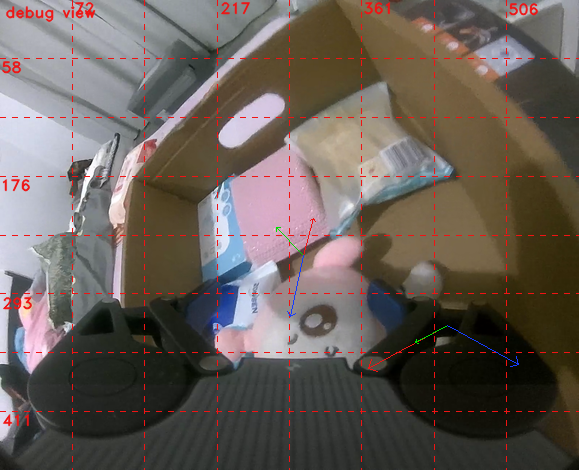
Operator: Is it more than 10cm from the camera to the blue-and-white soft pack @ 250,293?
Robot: yep
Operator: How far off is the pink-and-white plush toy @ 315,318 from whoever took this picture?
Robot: 13.8cm
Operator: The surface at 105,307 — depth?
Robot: 7.2cm
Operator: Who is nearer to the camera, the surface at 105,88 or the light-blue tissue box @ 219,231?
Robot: the light-blue tissue box @ 219,231
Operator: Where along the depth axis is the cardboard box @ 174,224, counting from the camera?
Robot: 28.4cm
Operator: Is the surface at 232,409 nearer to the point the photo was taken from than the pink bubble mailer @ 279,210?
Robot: yep
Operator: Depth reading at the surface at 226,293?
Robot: 22.6cm
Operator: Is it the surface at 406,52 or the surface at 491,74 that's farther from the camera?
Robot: the surface at 491,74
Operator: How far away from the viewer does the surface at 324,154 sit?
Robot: 22.0cm
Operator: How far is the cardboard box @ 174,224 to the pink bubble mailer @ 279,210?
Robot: 13.2cm
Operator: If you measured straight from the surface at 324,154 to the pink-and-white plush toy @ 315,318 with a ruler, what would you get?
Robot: 13.6cm
